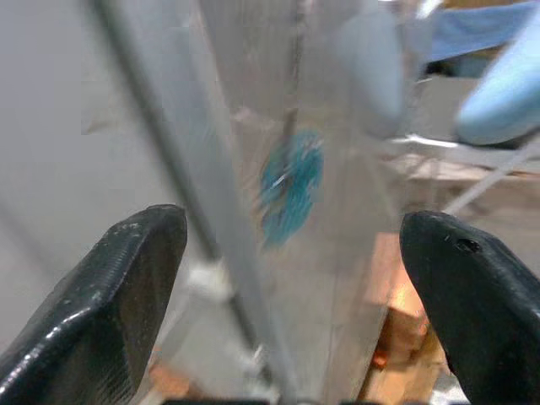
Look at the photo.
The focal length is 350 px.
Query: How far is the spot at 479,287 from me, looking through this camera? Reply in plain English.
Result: The spot at 479,287 has a depth from the camera of 2.7 inches.
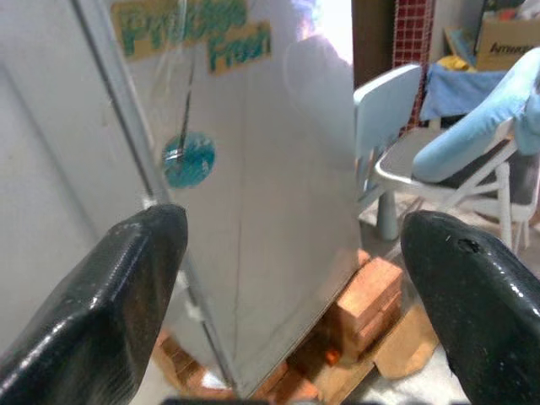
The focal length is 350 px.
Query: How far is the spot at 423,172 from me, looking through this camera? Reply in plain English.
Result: The spot at 423,172 has a depth from the camera of 31.2 inches.
